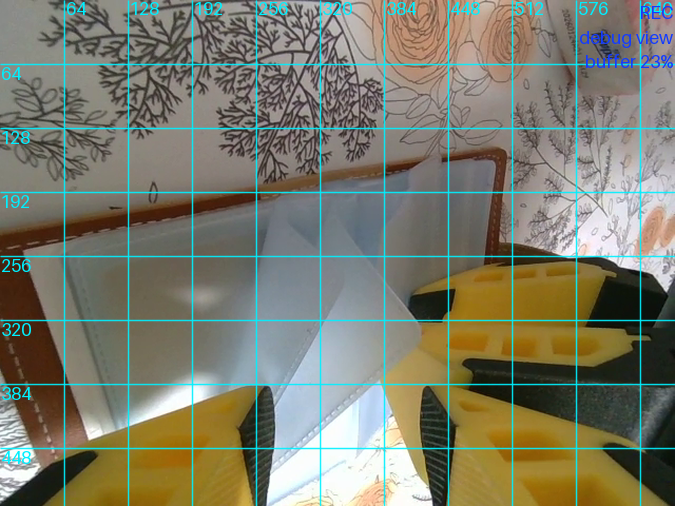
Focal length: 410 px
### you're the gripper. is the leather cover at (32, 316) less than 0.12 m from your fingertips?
Yes.

